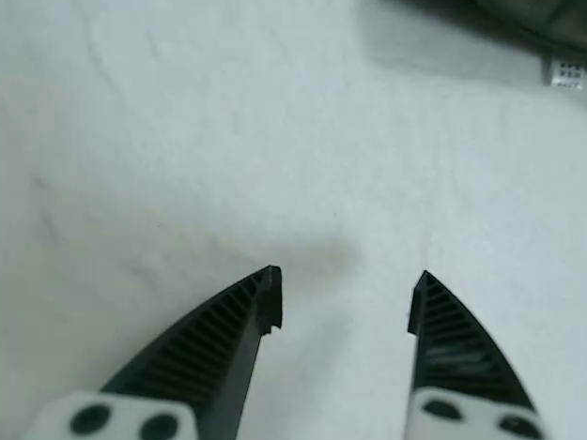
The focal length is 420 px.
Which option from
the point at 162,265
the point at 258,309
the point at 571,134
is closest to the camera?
the point at 258,309

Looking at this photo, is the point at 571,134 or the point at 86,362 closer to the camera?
the point at 86,362

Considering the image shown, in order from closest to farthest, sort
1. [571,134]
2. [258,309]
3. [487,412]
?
[487,412] → [258,309] → [571,134]

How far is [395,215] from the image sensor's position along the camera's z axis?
154mm

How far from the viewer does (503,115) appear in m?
0.167

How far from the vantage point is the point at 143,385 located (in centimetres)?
8.5

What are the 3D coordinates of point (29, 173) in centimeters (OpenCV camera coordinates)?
(-8.3, -1.5, 13.7)

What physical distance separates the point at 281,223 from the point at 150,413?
0.083 meters

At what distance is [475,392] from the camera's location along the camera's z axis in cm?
8.0

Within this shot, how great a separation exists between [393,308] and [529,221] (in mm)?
65

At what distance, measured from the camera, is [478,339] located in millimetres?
94

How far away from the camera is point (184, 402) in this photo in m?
0.081

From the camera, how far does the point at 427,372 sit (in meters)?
0.086

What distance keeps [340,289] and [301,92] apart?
72 mm

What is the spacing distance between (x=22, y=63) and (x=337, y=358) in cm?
14.3

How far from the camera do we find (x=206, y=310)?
4.25 inches

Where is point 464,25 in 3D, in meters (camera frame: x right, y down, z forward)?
(0.069, -0.078, 0.169)

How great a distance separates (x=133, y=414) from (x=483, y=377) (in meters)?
0.066

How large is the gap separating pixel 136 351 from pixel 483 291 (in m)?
0.122

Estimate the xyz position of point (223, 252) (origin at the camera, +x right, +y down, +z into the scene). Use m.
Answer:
(-0.023, 0.011, 0.143)

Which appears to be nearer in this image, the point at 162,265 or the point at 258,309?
the point at 258,309

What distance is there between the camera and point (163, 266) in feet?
0.457

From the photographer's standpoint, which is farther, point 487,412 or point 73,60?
point 73,60
